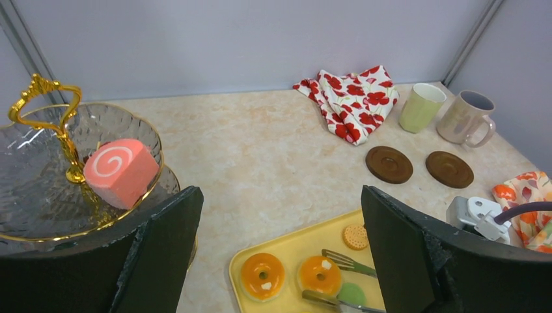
> If someone wrongly assumed the pink roll and the orange sweet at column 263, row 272 were equally far from the camera, would they underestimate or overestimate how big the orange sweet is compared with the pink roll?
underestimate
> From the camera's viewpoint, would 'go left of the pink roll' be a good hint for finding the orange sweet?
no
> If the photo were rotated 180 degrees, would the pink roll be to the left or right of the orange sweet?
right
> Sorting by position in the frame with the highest in the image listed first, which of the pink roll or the orange sweet comes first?
the pink roll
> Reading the photo as a north-up map, which of the pink roll or the orange sweet would you reach first when walking in from its southern edge?
the orange sweet
> Would the orange sweet need a longer hook than the pink roll to pull it in to the camera?
yes
